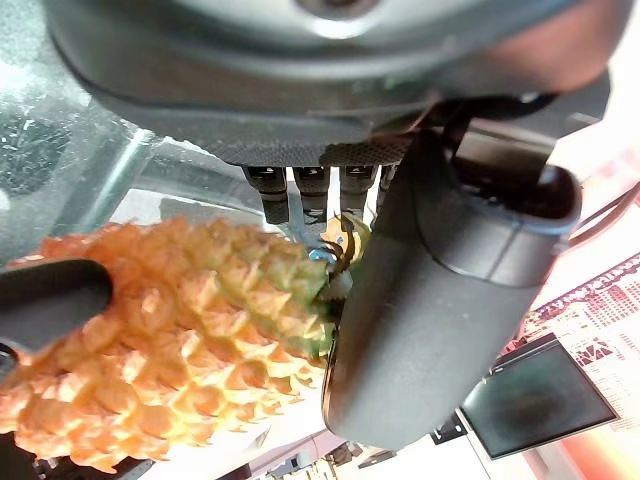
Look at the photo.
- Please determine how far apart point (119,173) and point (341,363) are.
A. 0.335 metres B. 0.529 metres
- A
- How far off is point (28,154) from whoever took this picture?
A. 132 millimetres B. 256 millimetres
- B
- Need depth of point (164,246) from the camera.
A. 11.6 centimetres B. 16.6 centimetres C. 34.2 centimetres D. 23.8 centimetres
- A
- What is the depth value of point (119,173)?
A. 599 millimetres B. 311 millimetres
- B
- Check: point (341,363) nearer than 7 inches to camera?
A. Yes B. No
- A
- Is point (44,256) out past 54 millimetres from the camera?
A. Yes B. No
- A
